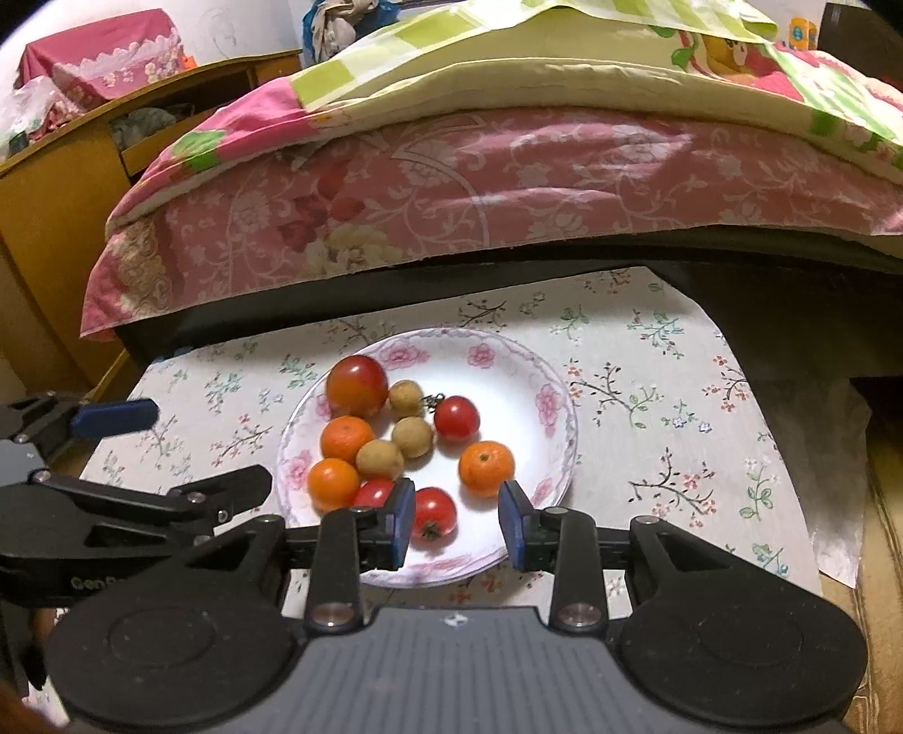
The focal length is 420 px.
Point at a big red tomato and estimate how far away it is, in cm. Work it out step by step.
Pixel: (356, 386)
Endpoints: (354, 415), (359, 354)
Span in pixels = sqrt((359 - 354)**2 + (415 - 354)**2) = 61 px
Real span ~ 4.0 cm
Distance = focal length * real span / span in pixels = 420 * 4.0 / 61 = 27.5 cm
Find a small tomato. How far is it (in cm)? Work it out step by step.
Pixel: (434, 512)
Endpoints: (433, 542), (438, 488)
Span in pixels = sqrt((438 - 433)**2 + (542 - 488)**2) = 54 px
Real span ~ 2.9 cm
Distance = focal length * real span / span in pixels = 420 * 2.9 / 54 = 22.6 cm
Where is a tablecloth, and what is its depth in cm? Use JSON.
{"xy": [648, 395], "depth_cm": 27.4}
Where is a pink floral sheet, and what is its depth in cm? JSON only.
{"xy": [452, 187], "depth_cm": 29.7}
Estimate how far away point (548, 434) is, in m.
0.248
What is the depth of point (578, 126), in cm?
26.2
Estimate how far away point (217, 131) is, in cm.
29.0
